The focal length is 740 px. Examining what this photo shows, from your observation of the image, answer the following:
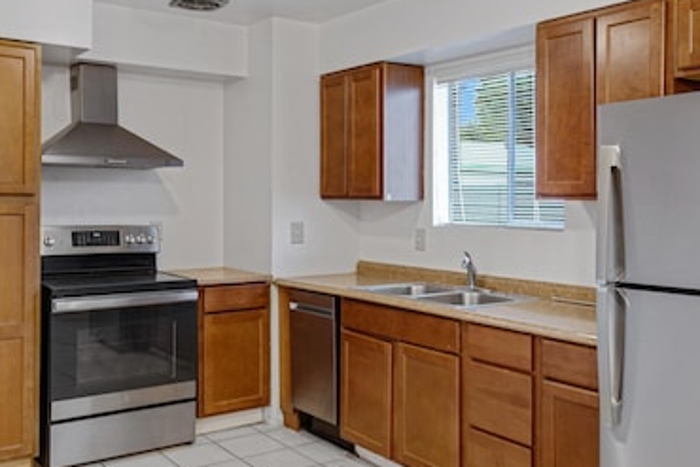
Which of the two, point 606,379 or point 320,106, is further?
point 320,106

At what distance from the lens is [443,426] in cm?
327

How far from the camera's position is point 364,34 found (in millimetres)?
4169

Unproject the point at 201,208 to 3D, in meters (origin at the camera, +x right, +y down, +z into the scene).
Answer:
(-0.96, -0.16, 4.73)

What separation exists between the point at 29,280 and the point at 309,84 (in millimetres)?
1993

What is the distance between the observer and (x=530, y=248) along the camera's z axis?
12.0 ft

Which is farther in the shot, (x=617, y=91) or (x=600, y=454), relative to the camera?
(x=617, y=91)

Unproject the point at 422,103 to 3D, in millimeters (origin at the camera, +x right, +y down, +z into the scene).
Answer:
(421, -759, 4258)

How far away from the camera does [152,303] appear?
3.83 meters

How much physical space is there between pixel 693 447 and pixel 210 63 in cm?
337

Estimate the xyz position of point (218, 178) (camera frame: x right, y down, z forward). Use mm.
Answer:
(-864, -362, 4802)

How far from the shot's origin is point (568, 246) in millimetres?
3458

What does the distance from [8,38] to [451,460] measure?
282cm

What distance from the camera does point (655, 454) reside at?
7.14ft

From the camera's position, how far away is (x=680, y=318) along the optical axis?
2100 mm

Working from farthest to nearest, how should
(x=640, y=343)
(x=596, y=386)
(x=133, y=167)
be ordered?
(x=133, y=167), (x=596, y=386), (x=640, y=343)

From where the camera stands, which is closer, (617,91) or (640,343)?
(640,343)

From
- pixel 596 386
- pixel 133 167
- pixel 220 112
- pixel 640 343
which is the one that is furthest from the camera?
pixel 220 112

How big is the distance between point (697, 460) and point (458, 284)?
202 cm

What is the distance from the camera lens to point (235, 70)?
14.9ft

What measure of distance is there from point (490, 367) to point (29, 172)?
7.61 feet

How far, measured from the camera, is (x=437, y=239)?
420 centimetres

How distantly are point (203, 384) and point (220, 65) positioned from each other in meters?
1.91
